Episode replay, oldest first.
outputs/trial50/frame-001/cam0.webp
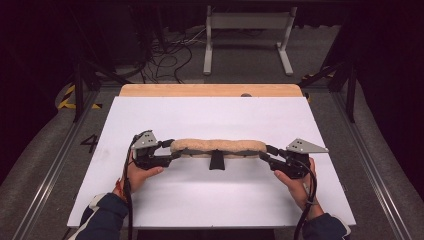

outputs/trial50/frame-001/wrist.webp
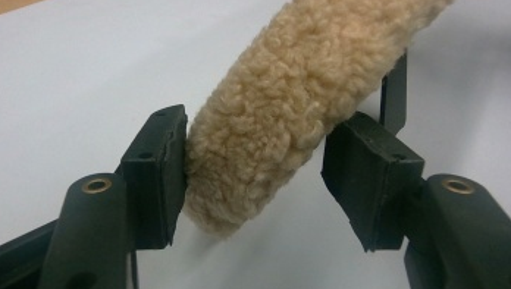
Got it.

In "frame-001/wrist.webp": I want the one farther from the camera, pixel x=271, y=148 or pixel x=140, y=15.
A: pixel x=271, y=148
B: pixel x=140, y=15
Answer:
B: pixel x=140, y=15
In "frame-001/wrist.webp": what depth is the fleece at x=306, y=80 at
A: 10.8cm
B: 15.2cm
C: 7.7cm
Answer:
C: 7.7cm
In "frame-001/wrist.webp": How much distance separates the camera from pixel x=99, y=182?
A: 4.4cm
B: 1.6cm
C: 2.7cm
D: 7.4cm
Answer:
D: 7.4cm
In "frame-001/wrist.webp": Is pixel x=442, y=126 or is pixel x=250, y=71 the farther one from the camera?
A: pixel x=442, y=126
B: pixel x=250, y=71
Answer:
A: pixel x=442, y=126
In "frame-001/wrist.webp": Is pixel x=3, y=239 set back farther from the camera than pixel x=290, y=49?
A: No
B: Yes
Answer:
B: Yes
